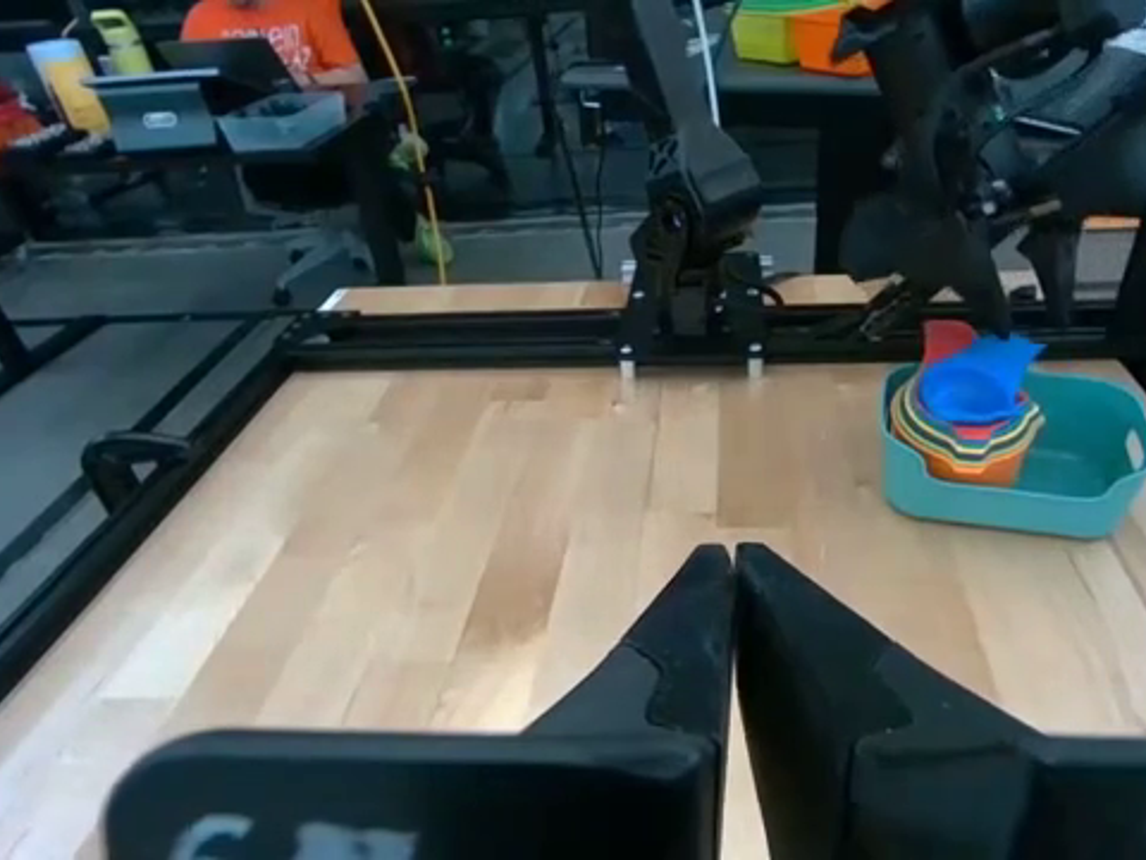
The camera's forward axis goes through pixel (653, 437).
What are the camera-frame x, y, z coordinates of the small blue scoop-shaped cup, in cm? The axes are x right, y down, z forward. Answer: (18.7, -3.2, 45.3)
